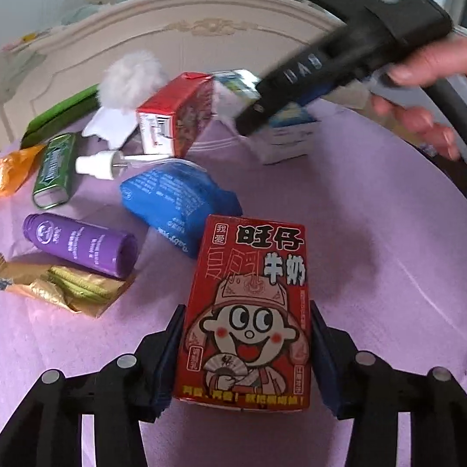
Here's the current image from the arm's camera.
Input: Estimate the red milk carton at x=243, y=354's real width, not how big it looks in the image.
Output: about 4.8 cm
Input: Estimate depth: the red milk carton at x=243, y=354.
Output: about 9.1 cm
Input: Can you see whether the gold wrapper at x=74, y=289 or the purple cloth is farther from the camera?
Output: the purple cloth
